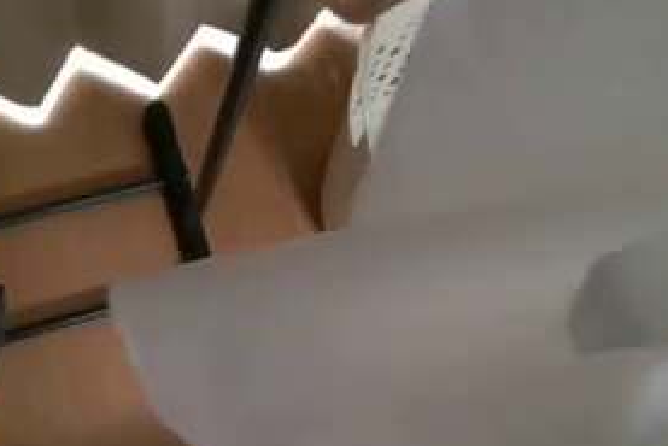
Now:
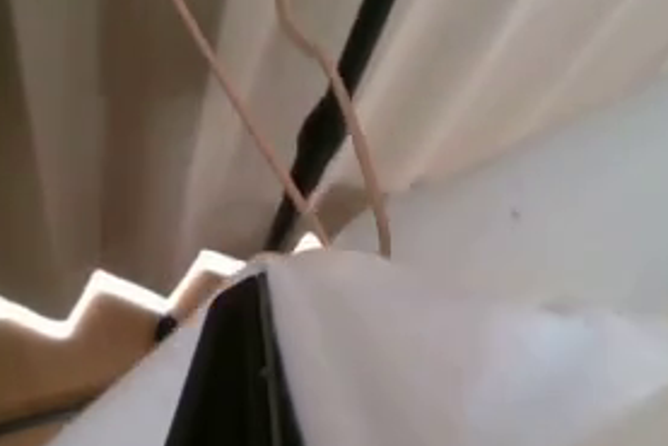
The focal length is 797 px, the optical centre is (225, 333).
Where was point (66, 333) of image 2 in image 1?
[40, 121]
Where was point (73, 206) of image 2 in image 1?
out of view
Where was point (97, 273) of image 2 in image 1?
[75, 50]
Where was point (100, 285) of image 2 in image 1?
[78, 64]
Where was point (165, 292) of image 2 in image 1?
[154, 75]
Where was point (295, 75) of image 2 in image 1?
out of view
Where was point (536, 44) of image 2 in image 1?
out of view
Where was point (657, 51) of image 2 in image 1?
out of view
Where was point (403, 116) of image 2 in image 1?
out of view
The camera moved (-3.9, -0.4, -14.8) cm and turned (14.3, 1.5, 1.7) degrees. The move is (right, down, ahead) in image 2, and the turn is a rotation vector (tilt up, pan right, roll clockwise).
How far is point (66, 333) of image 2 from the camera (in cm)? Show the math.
In image 1: (40, 121)
Lens distortion: small
With the camera's turn undone = (40, 121) rotated by (-14.3, -1.5, -1.7) degrees = (21, 330)
Shift in x = 21 - 66 = -45 px
Pixels from centre = 21 - 225 = -204 px
Depth = (focal length * move right - pixels from centre * move ahead) / shift = (797 * (-3.9) - (-204) * (-14.8)) / (-45) = (-3108.3 - 3019.2) / (-45) = -6127.5 / (-45) = 136.2 cm
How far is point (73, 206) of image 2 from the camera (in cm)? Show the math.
In image 1: out of view, so can't triangulate
Depth ≈ 108.1 cm
